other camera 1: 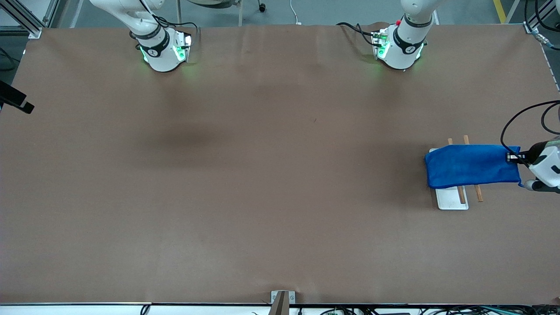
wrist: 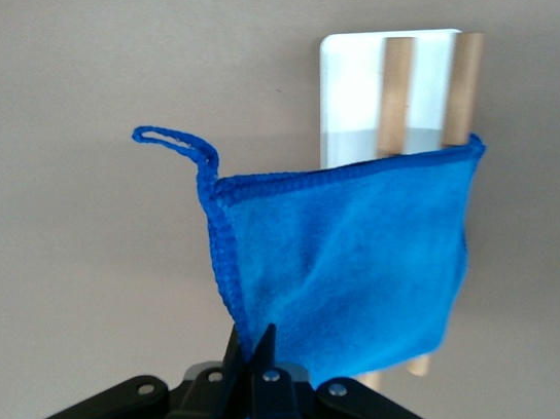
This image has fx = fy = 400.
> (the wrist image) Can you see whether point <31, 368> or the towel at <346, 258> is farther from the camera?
point <31, 368>
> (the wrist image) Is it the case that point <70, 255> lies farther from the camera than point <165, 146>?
yes
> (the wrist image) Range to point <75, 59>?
34.0 cm
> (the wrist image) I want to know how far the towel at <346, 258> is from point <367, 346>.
5.7 cm
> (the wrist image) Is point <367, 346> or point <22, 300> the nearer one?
point <367, 346>
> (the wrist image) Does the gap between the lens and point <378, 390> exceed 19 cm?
yes
